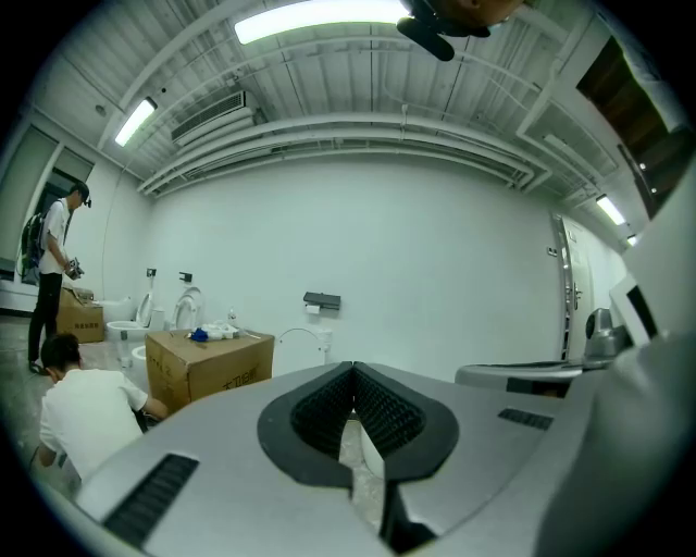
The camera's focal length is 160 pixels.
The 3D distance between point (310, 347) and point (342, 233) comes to 3 ft.
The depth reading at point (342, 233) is 5 ft.
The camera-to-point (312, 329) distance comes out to 4 ft.
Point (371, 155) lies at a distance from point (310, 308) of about 5 ft.
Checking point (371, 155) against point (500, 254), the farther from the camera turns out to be point (371, 155).
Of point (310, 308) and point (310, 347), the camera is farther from point (310, 308).
